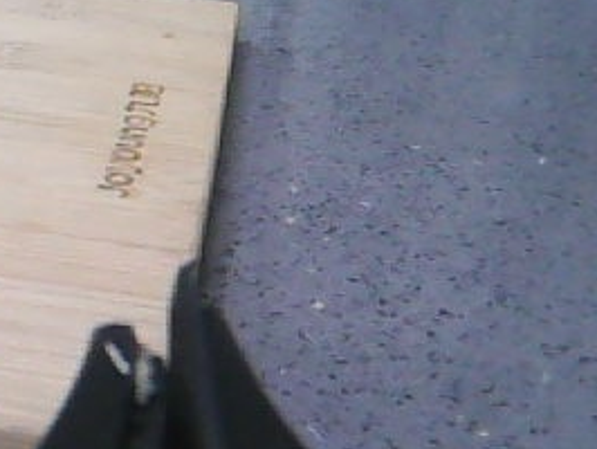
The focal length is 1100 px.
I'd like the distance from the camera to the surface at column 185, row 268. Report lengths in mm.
243 mm from the camera.
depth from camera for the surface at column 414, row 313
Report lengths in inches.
I'd estimate 11.3 in.
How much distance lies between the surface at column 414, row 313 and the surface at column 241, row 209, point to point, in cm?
Straight line: 5.9 cm.
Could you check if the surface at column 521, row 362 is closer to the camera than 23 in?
yep
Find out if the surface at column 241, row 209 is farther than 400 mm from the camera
nope
